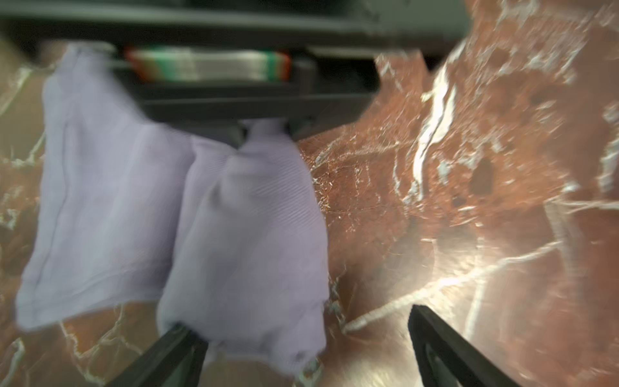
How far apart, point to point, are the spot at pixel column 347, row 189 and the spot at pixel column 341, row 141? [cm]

3.7

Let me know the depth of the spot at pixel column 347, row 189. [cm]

16.0

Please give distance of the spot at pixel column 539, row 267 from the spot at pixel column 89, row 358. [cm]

31.3

